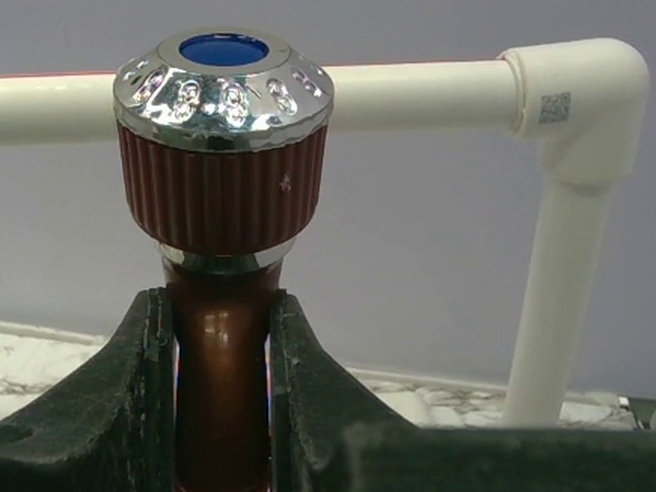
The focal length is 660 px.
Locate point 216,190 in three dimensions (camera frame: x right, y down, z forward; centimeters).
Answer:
(-1.8, -0.9, 10.3)

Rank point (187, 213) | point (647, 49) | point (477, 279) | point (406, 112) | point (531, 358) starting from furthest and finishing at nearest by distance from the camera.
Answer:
point (477, 279)
point (647, 49)
point (531, 358)
point (406, 112)
point (187, 213)

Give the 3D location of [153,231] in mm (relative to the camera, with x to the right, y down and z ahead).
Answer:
(-31, -3, 114)

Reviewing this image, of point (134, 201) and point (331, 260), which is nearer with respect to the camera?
point (134, 201)

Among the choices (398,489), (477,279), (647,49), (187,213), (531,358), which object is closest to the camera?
(398,489)

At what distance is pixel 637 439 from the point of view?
0.124 feet

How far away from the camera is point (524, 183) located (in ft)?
1.822

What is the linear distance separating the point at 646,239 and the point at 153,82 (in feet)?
1.828

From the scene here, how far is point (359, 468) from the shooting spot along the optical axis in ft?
0.110

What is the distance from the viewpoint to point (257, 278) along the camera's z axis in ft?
0.393

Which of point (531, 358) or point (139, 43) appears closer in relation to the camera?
point (531, 358)

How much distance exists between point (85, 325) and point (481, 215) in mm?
430

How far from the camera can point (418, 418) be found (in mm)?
606

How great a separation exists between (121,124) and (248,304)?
4.0cm

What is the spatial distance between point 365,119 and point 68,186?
0.460 m

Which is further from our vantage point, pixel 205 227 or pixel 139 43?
pixel 139 43

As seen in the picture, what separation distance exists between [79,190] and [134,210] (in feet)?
1.751

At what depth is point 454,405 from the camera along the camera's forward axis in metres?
0.637

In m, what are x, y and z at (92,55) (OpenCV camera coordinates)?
(-0.200, -0.162, 0.531)

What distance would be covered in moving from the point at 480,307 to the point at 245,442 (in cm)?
60.8

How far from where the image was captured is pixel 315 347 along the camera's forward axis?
4.16 inches

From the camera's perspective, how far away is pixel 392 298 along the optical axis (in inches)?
24.75

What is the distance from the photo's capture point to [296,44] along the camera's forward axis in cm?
51.1
